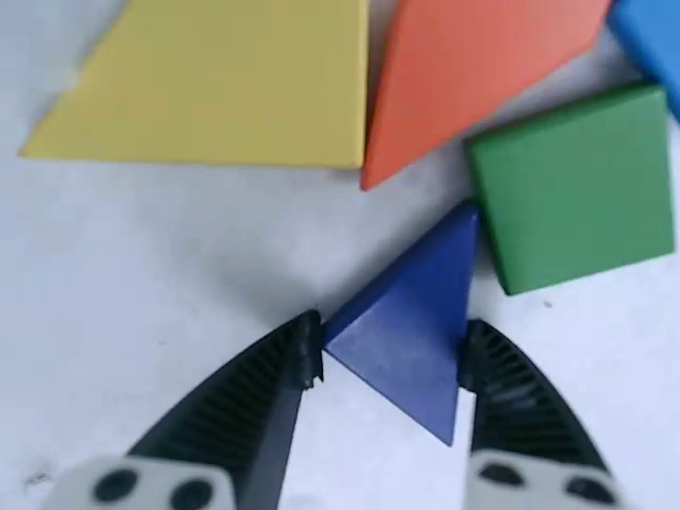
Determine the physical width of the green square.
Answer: Around 4.1 centimeters across.
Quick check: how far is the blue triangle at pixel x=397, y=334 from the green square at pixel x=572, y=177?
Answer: Straight line: 5.6 centimeters.
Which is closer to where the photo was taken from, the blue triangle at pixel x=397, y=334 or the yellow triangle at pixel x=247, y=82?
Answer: That would be the yellow triangle.
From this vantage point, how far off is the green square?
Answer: About 10.9 centimeters from the camera.
